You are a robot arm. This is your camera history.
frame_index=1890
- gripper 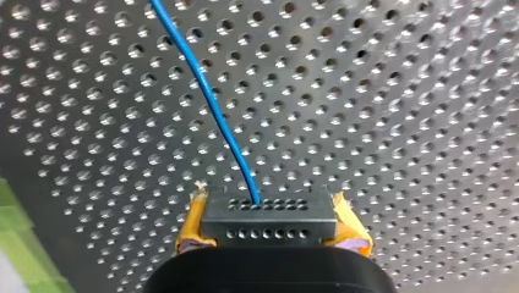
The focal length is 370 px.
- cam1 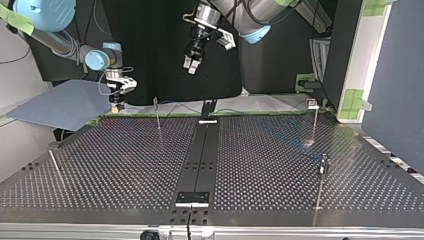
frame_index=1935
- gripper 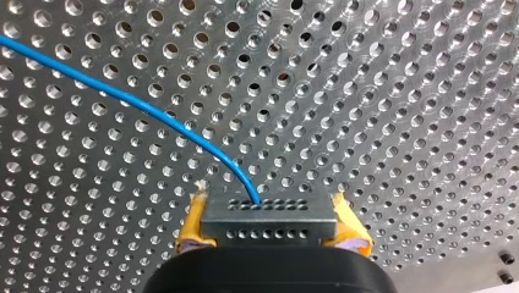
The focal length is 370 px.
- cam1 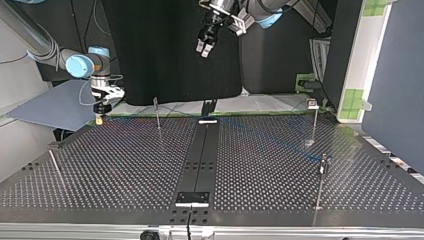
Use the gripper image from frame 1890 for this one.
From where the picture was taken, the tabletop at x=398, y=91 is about 252 mm away.
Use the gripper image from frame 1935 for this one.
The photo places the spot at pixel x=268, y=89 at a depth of 241 mm.
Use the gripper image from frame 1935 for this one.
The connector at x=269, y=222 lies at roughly 109 mm from the camera.
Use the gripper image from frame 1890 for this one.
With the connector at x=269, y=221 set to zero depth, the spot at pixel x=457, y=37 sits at 124 mm.
